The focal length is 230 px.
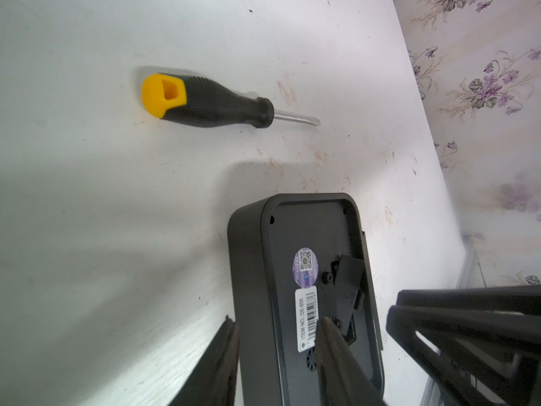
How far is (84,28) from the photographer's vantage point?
0.392ft

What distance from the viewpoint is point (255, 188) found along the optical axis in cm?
17.1

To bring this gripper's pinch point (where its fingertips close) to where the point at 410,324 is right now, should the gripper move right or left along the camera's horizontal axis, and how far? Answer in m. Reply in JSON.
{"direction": "right", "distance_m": 0.075}

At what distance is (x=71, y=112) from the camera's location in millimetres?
111

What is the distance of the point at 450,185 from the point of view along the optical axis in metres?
0.58

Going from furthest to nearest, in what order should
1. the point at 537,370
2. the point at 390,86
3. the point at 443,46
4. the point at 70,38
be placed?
the point at 443,46 → the point at 390,86 → the point at 70,38 → the point at 537,370

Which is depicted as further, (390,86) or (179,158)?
(390,86)

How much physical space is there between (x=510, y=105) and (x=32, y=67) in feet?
2.40

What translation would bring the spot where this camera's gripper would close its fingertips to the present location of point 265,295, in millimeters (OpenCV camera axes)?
(-7, -4, 24)

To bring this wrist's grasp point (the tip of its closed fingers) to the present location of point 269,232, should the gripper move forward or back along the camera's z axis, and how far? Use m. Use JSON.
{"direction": "forward", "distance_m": 0.029}

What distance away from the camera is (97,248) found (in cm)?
11.0

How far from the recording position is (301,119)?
216 millimetres

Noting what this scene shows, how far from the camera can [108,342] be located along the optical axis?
4.25 inches

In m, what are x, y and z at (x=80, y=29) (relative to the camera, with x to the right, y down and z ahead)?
(-0.096, -0.083, 0.118)

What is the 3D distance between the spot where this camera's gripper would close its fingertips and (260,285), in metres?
0.03

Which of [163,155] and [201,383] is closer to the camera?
[201,383]

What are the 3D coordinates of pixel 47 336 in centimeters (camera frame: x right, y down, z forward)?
(-9.0, 5.1, 9.7)

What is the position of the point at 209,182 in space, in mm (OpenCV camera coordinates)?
(-39, -13, 149)

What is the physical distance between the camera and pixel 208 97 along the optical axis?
129mm

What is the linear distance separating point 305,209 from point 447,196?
1.705 feet

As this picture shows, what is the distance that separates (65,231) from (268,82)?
0.556ft

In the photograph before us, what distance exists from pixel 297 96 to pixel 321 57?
0.08 meters

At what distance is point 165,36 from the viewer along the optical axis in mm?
146

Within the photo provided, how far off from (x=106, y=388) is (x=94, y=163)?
0.10 metres

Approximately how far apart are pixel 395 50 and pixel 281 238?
48.3cm

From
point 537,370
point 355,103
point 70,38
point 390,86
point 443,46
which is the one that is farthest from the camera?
point 443,46

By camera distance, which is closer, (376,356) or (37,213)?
(37,213)
